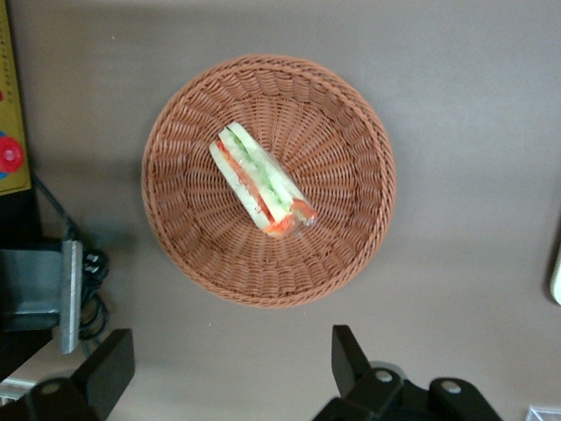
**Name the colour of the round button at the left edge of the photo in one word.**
Red

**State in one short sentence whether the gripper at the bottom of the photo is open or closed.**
The gripper is open.

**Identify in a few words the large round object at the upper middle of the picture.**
A woven wicker basket

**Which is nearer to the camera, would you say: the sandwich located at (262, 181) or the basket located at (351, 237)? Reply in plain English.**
Pretty sure it's the sandwich.

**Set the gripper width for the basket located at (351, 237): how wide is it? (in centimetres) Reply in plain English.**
I'd estimate 28.8 centimetres.

